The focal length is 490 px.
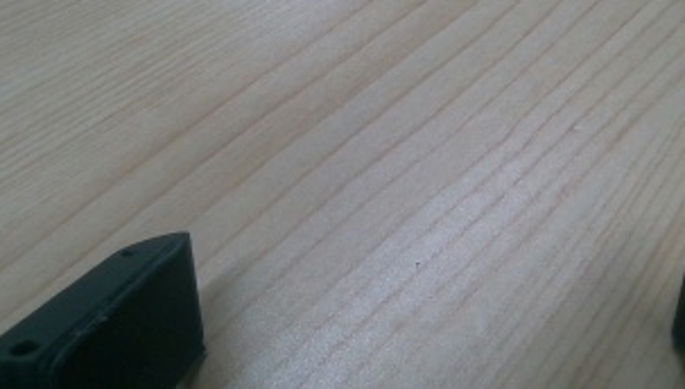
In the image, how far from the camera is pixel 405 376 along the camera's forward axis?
0.09 meters

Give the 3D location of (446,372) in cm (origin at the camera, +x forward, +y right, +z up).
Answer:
(9.0, 2.0, -3.4)

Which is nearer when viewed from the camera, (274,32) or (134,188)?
(134,188)

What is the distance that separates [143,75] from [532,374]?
117 mm

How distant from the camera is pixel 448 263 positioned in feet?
0.33

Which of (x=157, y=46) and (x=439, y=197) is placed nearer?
(x=439, y=197)

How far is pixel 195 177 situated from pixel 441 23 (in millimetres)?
76

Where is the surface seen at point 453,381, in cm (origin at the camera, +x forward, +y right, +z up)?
(8.9, 2.1, -3.5)

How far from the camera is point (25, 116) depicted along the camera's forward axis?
0.13 metres

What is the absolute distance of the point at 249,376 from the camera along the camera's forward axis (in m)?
0.09

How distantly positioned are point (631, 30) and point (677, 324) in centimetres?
8.2

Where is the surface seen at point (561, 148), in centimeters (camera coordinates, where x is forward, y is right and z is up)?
(11.2, 5.2, 1.1)

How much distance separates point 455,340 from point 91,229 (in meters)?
0.08

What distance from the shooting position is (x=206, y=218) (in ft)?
0.36

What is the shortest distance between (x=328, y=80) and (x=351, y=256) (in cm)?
4.9

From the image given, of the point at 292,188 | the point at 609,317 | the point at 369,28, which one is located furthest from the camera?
the point at 369,28

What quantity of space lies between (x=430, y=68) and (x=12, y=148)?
0.340ft

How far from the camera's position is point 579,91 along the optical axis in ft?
0.39

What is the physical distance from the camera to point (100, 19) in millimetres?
144

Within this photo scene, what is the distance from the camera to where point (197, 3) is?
5.69 inches

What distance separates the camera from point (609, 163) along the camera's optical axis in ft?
0.36

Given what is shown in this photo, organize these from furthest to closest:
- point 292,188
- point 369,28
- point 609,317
point 369,28, point 292,188, point 609,317
